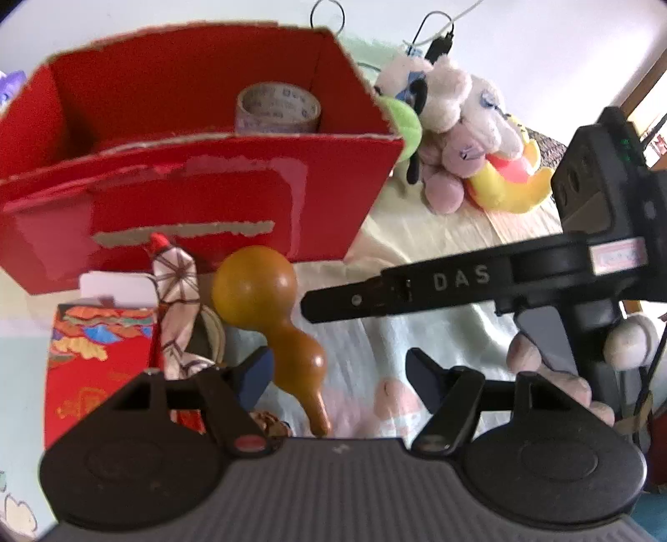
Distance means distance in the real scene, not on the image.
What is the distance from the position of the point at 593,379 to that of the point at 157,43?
0.405 meters

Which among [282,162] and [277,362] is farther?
[277,362]

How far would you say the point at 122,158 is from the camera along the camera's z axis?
4.26 inches

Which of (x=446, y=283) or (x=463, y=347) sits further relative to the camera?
(x=463, y=347)

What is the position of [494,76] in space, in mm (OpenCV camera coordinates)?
(441, -591, 690)

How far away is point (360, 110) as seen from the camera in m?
0.197

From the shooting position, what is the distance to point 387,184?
0.329m

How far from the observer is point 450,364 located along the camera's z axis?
0.248m

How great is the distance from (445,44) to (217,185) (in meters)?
0.546

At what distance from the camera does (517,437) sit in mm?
56

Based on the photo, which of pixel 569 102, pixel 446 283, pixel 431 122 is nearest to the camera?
pixel 446 283

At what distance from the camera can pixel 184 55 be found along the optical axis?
20.7 centimetres

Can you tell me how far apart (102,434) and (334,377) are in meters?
0.182

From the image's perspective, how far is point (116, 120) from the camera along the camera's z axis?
23.7cm

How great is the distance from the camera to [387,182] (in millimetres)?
331

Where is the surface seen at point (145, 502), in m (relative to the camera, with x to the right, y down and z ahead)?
(-0.033, 0.037, 0.033)

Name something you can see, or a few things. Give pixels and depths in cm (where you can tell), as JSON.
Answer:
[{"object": "pine cone", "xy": [269, 421]}, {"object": "orange-brown gourd", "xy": [271, 316], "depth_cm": 18.7}, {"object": "tape roll", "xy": [277, 109], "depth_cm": 30.1}, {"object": "open red box", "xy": [195, 200], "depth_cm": 15.2}, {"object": "red packet", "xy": [96, 367], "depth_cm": 13.5}]

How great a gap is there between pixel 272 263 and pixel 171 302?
0.232 feet
